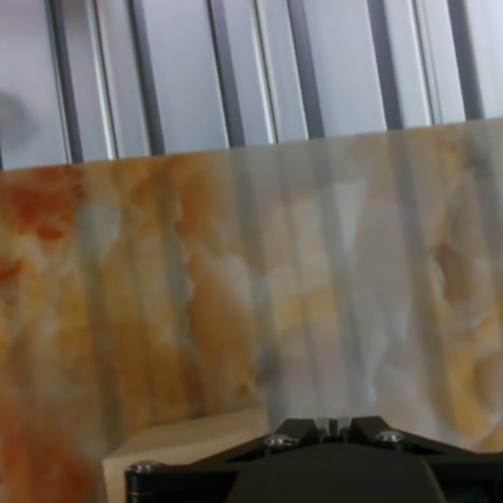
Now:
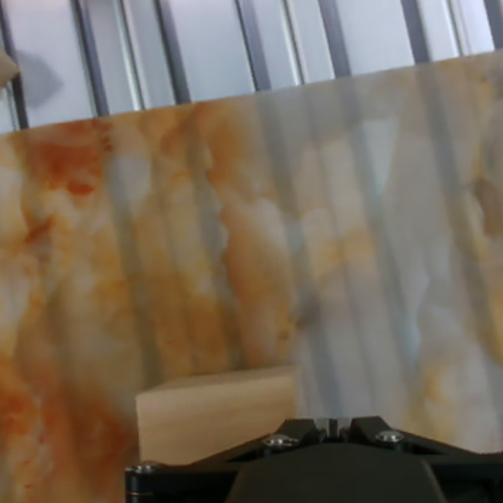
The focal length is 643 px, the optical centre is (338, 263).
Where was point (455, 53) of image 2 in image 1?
[427, 122]
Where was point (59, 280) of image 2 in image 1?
[24, 323]
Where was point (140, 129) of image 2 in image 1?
[113, 178]
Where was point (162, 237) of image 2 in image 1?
[128, 286]
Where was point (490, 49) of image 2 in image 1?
[462, 119]
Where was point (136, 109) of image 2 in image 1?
[110, 158]
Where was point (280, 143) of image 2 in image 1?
[251, 199]
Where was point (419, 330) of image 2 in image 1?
[376, 391]
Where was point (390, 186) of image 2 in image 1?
[356, 248]
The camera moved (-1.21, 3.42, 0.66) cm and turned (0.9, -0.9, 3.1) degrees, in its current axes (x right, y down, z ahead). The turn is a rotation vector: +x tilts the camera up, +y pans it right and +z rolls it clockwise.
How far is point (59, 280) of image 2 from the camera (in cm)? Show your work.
Same point in image 1: (24, 323)
Lens distortion: small
With the camera's turn undone = (24, 323) rotated by (-0.9, 0.9, -3.1) degrees = (40, 349)
Parallax in y = 349 - 280 = 69 px
Pixels from centre = 349 - 263 = 86 px
Depth = (focal length · move down - pixels from centre · move ahead) / parallax = (643 · 3.42 - 86 · 0.66) / 69 = (2199.06 - 56.76) / 69 = 2142.3 / 69 = 31.0 cm
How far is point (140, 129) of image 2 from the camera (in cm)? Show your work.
Same point in image 1: (113, 178)
Lens distortion: small
With the camera's turn undone = (113, 178) rotated by (-0.9, 0.9, -3.1) degrees = (121, 201)
Parallax in y = 201 - 129 = 72 px
Pixels from centre = 201 - 263 = -62 px
Depth = (focal length · move down - pixels from centre · move ahead) / parallax = (643 · 3.42 - (-62) · 0.66) / 72 = (2199.06 - (-40.92)) / 72 = 2239.98 / 72 = 31.1 cm
